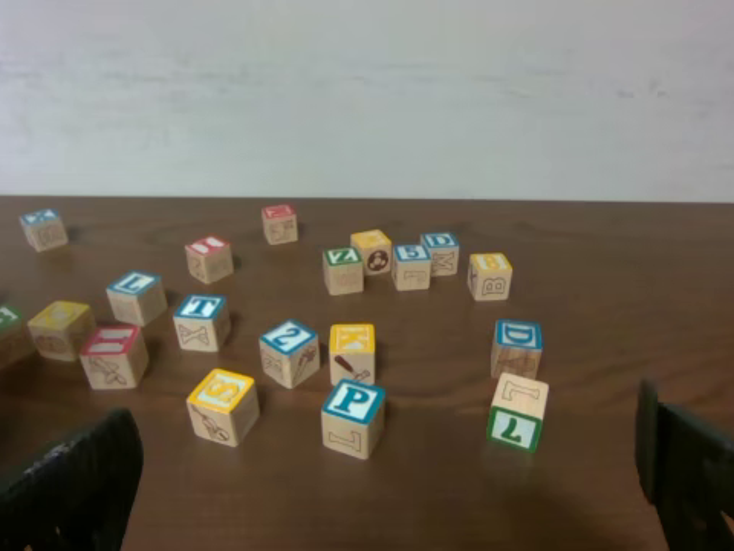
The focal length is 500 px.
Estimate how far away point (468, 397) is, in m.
0.34
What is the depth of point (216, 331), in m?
0.36
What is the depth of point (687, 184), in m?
0.64
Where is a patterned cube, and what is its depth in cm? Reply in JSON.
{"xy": [288, 343], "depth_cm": 33.4}
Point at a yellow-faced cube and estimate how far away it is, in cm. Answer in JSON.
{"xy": [488, 274], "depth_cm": 42.7}
